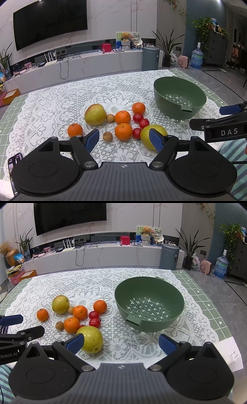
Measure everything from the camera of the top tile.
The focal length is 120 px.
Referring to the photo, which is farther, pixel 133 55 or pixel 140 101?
pixel 133 55

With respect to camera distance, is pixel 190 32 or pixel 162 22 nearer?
pixel 162 22

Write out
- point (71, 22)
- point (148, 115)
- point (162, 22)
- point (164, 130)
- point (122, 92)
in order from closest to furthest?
point (164, 130) → point (148, 115) → point (122, 92) → point (71, 22) → point (162, 22)

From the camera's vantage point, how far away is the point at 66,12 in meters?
1.07

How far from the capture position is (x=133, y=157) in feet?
0.85

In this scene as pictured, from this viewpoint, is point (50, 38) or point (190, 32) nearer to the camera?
point (50, 38)

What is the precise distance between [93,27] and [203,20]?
2.36 m

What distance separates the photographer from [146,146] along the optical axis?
25.6cm

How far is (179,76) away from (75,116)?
612 mm

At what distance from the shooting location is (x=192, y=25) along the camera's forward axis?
1.73 m

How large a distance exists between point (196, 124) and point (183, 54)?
259.7 centimetres

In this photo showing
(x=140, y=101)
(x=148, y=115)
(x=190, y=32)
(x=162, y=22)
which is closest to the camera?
(x=148, y=115)

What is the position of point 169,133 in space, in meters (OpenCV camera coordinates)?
(0.135, 0.087, 0.313)

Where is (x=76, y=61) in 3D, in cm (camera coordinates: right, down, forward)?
(-65.7, -57.7, 143.2)

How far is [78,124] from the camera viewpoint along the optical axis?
0.979 ft

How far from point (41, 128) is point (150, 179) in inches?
15.94

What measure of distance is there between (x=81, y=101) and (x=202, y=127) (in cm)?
41.8

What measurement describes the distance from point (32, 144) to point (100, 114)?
252 millimetres

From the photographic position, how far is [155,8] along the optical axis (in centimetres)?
145.9

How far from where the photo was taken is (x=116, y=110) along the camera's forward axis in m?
0.40

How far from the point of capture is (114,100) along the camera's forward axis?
1.458 feet

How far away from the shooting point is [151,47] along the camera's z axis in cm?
151.9

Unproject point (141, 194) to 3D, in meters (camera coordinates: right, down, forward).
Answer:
(0.008, 0.040, 0.039)
